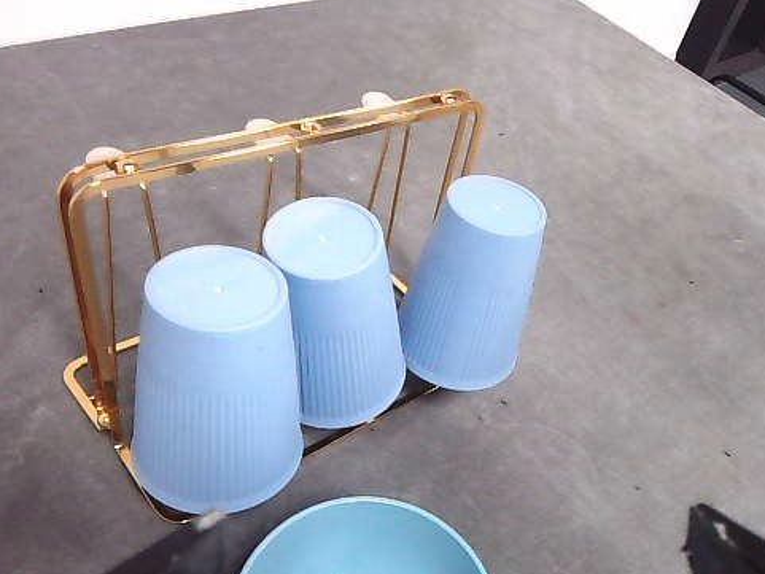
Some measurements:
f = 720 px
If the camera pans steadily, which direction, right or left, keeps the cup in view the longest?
left
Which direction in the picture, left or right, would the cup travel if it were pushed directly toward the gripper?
right
